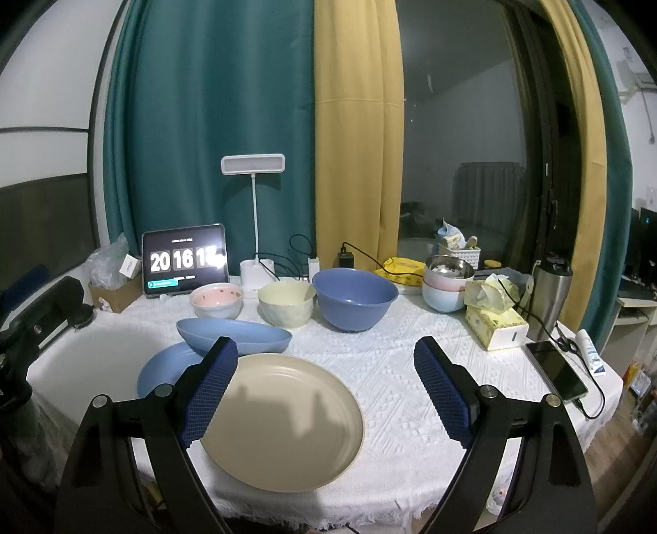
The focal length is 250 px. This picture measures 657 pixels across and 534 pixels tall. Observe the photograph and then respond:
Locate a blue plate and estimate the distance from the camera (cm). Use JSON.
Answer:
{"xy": [164, 369], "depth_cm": 32.3}

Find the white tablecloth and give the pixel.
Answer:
(411,369)

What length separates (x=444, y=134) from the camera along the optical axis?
31.84 inches

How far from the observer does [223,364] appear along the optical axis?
9.5 centimetres

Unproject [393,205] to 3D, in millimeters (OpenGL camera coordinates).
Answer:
(179, 165, -634)

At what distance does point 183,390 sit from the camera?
7.1cm

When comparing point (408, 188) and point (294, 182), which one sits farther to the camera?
point (408, 188)

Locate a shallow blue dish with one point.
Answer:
(233, 334)

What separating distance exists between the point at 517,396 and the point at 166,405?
0.42 meters

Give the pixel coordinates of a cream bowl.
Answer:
(286, 304)

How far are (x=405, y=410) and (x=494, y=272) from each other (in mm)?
468

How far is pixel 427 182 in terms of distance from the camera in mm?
871

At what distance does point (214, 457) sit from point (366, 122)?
67.4 cm

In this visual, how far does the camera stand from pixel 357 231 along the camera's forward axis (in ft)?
2.17

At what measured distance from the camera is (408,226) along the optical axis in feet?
3.01

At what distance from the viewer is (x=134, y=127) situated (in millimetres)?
496

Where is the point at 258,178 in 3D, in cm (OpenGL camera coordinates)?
(-17.2, 23.0, -60.6)

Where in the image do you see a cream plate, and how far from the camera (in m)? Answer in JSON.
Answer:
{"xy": [283, 418], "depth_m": 0.275}

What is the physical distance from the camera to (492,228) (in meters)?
1.06

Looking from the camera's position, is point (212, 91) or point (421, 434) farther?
point (212, 91)

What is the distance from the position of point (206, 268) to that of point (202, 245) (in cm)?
6.3

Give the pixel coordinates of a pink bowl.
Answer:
(217,300)

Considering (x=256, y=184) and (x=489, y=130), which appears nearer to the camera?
(x=256, y=184)
